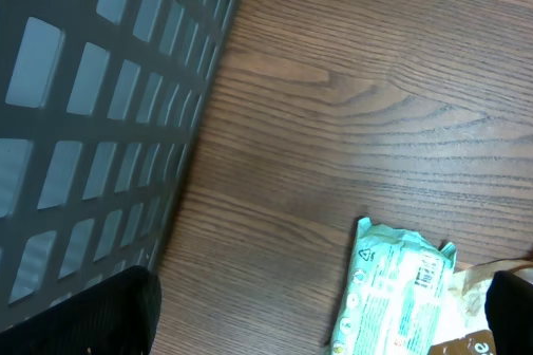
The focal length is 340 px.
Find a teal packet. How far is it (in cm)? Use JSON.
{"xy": [399, 275], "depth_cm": 25.7}
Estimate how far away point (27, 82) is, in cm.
11.5
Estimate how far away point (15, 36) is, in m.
0.106
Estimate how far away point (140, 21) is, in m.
0.165
